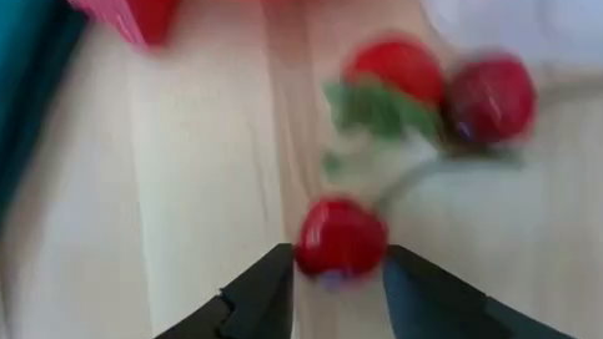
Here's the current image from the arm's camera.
Can you measure the red strawberry at column 395, row 60 to the red cherry at column 342, row 242? In cm, please. Reply in plain English.
Answer:
~4.5 cm
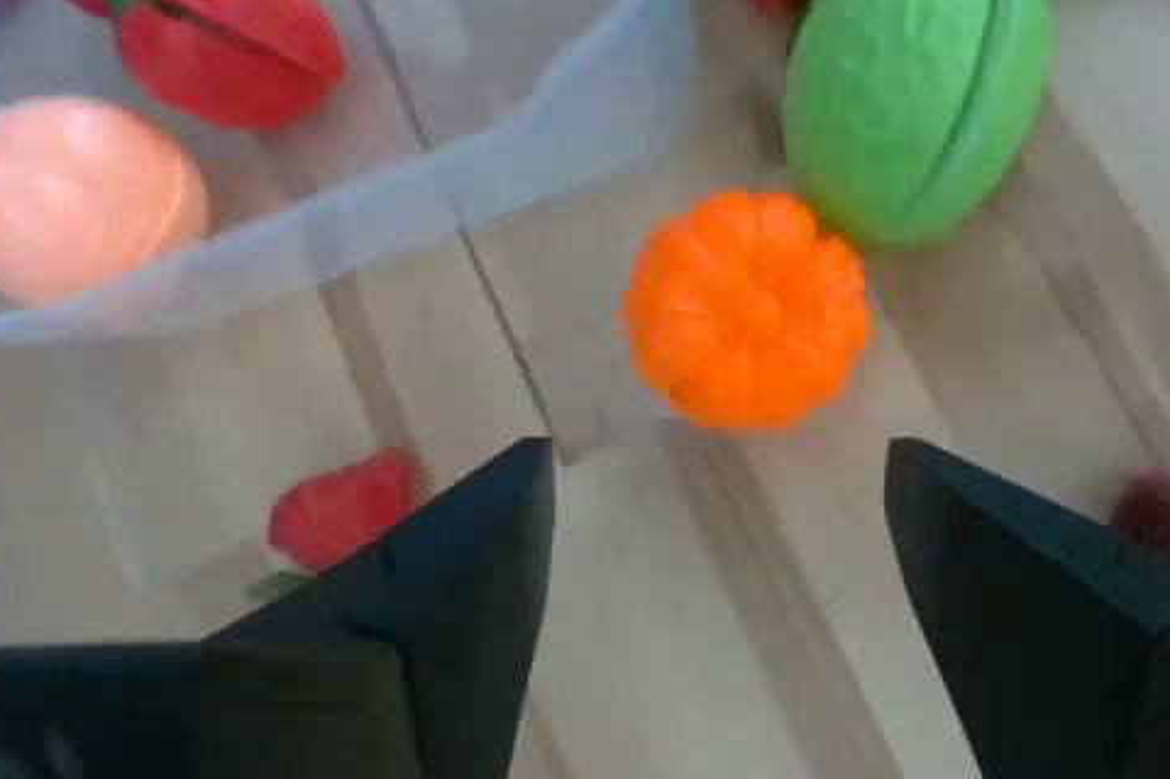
Can you measure the round lime-green toy fruit at column 922, row 47 to the orange bumpy ball at column 748, row 311? In cm, please. Reply in plain English.
Answer:
~5.9 cm
